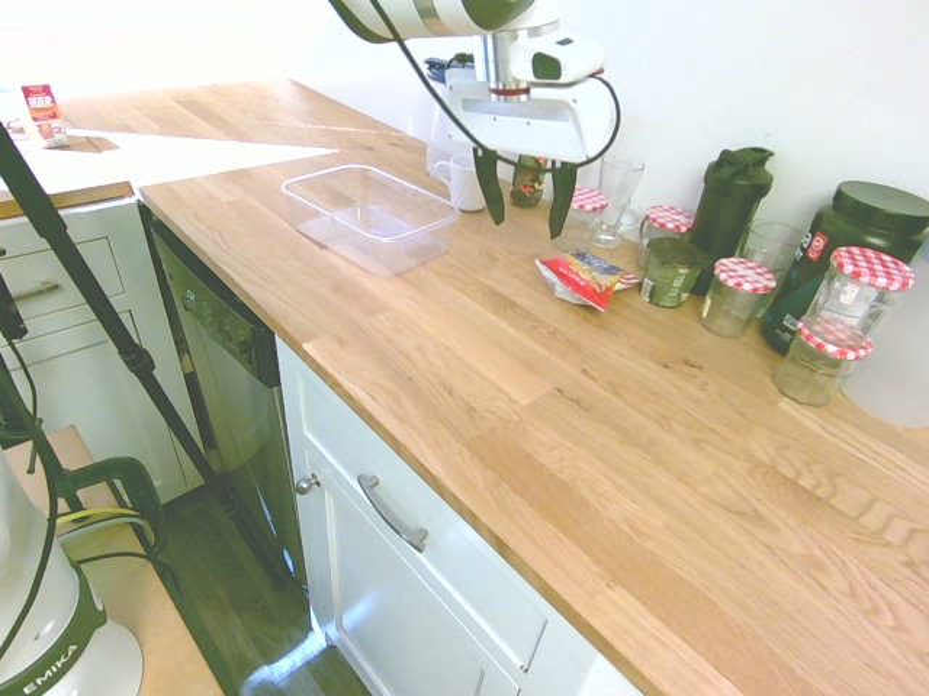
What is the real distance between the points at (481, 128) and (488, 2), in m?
0.193
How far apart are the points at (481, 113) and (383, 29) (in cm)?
14.9
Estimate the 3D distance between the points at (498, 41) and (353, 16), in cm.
13.5
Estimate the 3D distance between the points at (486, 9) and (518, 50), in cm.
9.0
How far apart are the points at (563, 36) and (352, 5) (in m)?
0.201
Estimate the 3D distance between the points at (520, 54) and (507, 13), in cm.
7.5
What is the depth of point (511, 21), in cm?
47.8
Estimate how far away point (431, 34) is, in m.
0.500
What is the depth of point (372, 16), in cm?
50.1
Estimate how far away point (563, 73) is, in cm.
52.2
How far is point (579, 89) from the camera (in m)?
0.529
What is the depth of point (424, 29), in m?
0.494
